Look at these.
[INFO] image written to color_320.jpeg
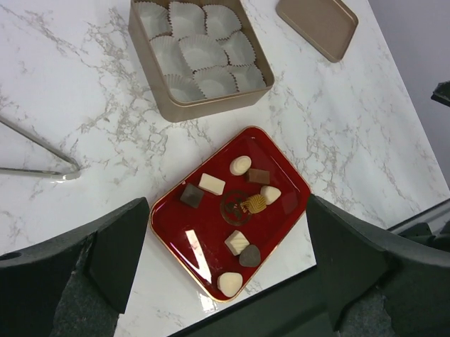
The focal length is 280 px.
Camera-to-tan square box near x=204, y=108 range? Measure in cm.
41.3 cm
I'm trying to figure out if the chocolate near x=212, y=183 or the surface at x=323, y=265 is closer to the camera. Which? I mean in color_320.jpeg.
The surface at x=323, y=265
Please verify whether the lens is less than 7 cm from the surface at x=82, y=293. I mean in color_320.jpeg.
No
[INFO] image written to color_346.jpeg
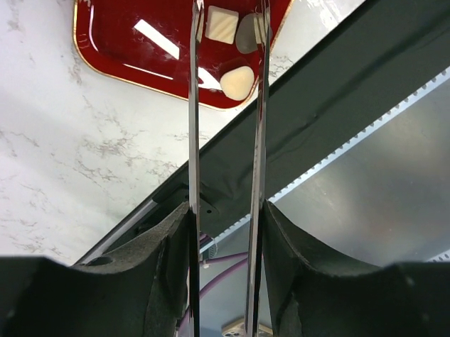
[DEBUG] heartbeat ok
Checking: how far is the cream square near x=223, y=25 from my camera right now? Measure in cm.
24.3 cm
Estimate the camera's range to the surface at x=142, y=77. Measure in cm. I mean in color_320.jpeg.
42.5 cm
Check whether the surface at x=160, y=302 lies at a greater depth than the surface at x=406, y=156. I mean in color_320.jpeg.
No
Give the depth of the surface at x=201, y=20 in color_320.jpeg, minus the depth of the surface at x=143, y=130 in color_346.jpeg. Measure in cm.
14.9 cm
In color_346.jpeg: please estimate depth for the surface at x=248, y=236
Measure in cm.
43.0 cm
